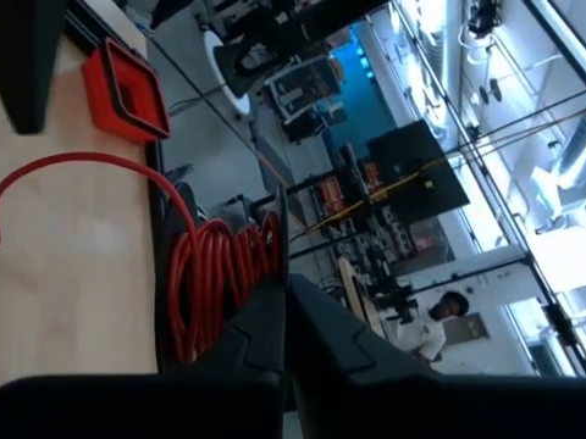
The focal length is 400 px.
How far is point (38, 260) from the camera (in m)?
0.356
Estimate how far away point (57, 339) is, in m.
0.346
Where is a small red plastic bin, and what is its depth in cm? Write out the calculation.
Position in the image: (97, 99)
Edge pixels: (112, 39), (134, 143)
Apparent span = sqrt((134 - 112)^2 + (143 - 39)^2) = 106 px
Real span: about 13.6 cm
Depth = focal length * real span / apparent span = 400 * 13.6 / 106 = 51.3 cm
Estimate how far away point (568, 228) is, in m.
3.787
